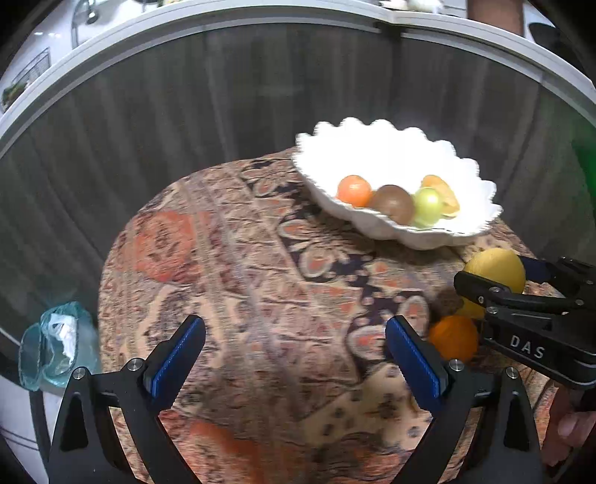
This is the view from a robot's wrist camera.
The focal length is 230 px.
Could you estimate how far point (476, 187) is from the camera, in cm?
The depth is 24.8 cm.
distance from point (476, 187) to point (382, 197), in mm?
Looks like 184 mm.
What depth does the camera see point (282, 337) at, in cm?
I'd estimate 18.8 cm.
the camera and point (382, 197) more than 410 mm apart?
no
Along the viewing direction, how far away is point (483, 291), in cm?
I'd estimate 11.0 cm.
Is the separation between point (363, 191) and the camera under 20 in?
yes
